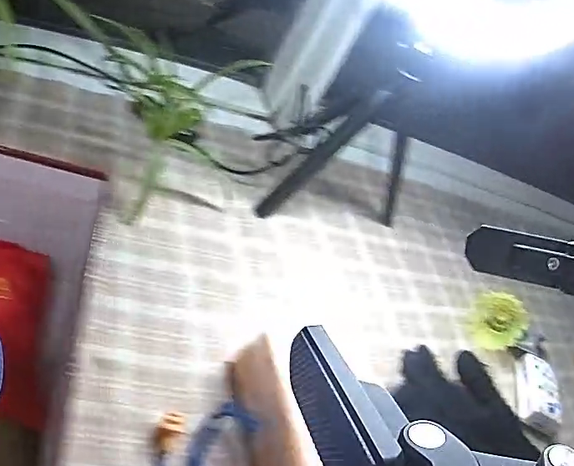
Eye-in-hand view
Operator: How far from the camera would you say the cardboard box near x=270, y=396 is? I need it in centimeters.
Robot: 29.7 cm
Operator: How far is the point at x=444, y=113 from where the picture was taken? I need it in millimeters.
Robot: 671 mm
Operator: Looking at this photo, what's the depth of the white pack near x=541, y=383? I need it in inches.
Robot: 18.5 in
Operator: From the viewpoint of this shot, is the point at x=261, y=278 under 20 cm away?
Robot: no
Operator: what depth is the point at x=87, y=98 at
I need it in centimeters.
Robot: 44.4 cm
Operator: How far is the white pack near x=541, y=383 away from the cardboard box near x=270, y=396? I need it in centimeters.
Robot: 33.4 cm
